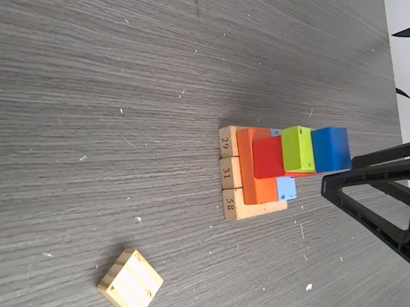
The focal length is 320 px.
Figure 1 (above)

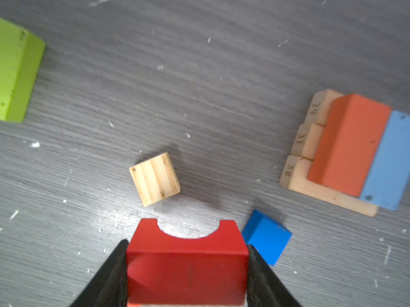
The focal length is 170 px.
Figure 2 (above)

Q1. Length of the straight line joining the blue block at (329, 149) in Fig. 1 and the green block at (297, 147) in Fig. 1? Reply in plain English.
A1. Roughly 2.3 cm.

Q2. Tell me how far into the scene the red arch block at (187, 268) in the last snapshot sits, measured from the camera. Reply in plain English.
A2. Around 7.8 cm.

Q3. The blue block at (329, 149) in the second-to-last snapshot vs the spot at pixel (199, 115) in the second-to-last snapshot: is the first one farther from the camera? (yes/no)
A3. No

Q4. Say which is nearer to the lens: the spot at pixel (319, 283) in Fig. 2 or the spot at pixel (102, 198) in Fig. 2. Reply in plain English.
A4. Should be the spot at pixel (102, 198) in Fig. 2.

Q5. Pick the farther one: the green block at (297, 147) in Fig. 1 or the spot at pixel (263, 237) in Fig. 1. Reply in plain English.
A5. It would be the spot at pixel (263, 237) in Fig. 1.

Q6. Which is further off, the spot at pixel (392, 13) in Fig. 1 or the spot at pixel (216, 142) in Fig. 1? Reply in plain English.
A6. The spot at pixel (392, 13) in Fig. 1 is more distant.

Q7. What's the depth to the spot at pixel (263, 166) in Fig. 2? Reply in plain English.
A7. 14.1 cm.

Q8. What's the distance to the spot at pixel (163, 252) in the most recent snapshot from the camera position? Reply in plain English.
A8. Somewhere near 7.8 cm.

